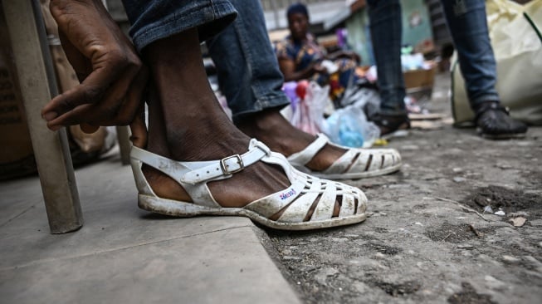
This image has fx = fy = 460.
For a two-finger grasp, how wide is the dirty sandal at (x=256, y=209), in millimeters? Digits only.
93
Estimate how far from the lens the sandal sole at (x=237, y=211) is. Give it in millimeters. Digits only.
568
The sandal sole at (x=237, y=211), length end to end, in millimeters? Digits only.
280
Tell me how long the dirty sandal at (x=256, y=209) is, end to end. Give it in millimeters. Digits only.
288
